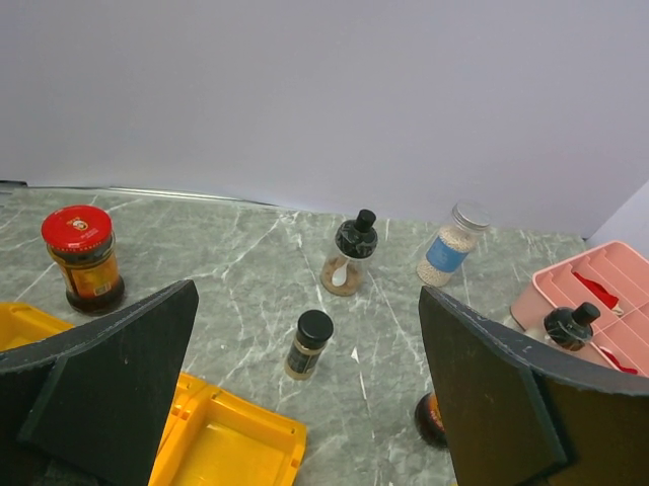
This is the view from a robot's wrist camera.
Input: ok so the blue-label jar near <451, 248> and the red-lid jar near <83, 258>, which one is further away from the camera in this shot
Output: The blue-label jar
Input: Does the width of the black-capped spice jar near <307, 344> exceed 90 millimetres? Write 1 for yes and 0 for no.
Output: 0
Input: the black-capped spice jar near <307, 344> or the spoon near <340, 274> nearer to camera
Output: The black-capped spice jar
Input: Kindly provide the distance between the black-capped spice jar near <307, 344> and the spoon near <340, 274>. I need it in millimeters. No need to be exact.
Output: About 163 millimetres
